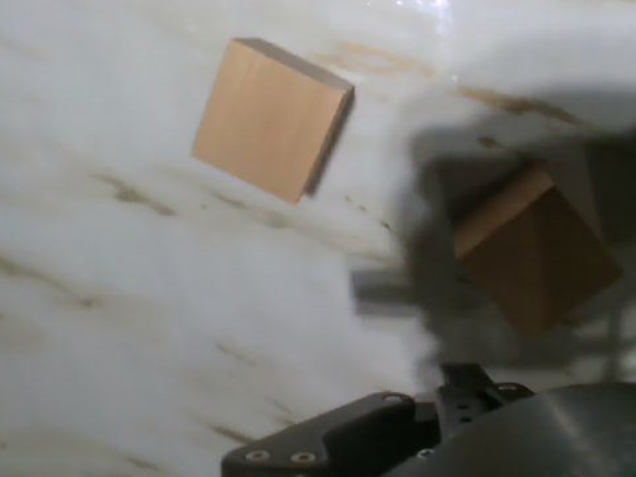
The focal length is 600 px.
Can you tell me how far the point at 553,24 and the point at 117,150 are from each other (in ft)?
0.847

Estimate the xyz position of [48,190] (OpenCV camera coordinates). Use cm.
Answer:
(-16.7, -3.0, 38.6)

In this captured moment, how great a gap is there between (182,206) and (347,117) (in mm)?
116

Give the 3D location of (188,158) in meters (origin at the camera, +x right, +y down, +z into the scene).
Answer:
(-0.077, -0.048, 0.365)

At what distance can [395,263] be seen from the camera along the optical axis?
1.191ft

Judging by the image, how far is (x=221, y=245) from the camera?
37.8 cm

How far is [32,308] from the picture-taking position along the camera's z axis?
1.362 feet

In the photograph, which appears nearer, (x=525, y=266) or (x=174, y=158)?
(x=525, y=266)

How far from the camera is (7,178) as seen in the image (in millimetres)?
388

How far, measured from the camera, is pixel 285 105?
287 mm

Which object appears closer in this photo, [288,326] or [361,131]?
[361,131]

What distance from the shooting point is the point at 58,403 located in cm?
43.6

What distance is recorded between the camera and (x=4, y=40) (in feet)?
1.186

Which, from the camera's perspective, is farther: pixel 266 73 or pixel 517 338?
pixel 517 338

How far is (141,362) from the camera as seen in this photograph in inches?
16.31

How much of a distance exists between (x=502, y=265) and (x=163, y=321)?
22.6 centimetres

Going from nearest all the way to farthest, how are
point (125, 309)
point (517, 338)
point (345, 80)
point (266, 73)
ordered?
point (266, 73) → point (345, 80) → point (517, 338) → point (125, 309)

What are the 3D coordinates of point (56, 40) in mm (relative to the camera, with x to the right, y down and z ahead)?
(-150, -114, 357)

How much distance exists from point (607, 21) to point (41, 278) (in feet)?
1.223

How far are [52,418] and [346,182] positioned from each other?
27.6 cm

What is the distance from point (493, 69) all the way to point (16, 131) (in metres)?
0.284

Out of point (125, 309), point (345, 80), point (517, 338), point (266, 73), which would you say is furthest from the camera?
point (125, 309)

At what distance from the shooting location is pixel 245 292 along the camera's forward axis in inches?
15.18
